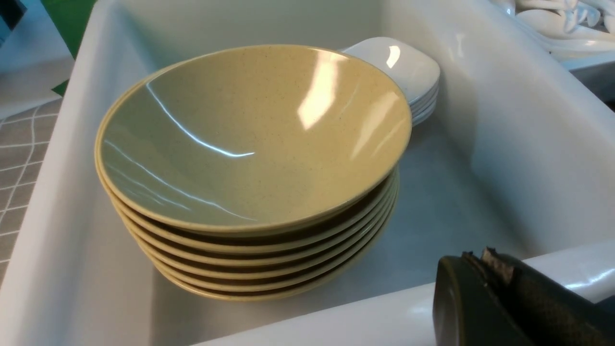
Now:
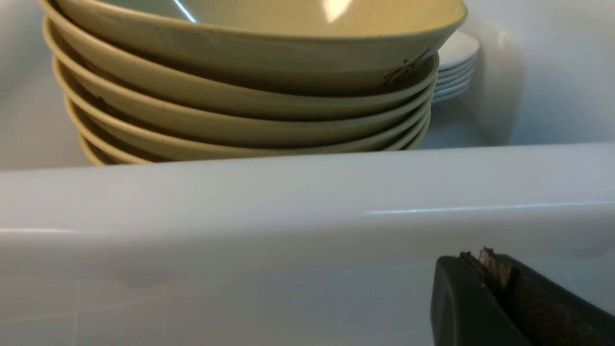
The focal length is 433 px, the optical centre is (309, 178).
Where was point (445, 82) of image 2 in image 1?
[415, 115]
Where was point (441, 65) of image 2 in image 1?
[409, 103]
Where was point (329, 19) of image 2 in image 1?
[310, 97]
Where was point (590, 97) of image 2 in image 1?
[524, 141]
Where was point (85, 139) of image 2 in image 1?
[159, 266]
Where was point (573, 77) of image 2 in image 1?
[512, 121]
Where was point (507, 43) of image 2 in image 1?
[462, 75]
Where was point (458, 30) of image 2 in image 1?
[423, 51]
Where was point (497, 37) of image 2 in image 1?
[454, 67]
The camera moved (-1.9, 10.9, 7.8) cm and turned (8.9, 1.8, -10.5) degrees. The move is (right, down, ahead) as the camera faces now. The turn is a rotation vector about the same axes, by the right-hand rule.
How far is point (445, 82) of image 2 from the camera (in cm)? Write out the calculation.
Same point in image 1: (415, 115)
Lens distortion: small
With the camera's turn undone = (415, 115) rotated by (-8.9, -1.8, 10.5) degrees = (403, 201)
Shift in y = 201 − 82 = 119 px
Pixels from centre = 201 − 178 = 23 px
Depth = (focal length × move down − pixels from centre × move ahead) / shift = (433 × 10.9 − 23 × 7.8) / 119 = (4719.7 − 179.4) / 119 = 4540.3 / 119 = 38.2 cm
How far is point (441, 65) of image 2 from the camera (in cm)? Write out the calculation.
Same point in image 1: (409, 103)
Lens distortion: small
With the camera's turn undone = (409, 103) rotated by (-8.9, -1.8, 10.5) degrees = (399, 189)
Shift in y = 189 − 65 = 124 px
Pixels from centre = 189 − 178 = 11 px
Depth = (focal length × move down − pixels from centre × move ahead) / shift = (433 × 10.9 − 11 × 7.8) / 124 = (4719.7 − 85.8) / 124 = 4633.9 / 124 = 37.4 cm
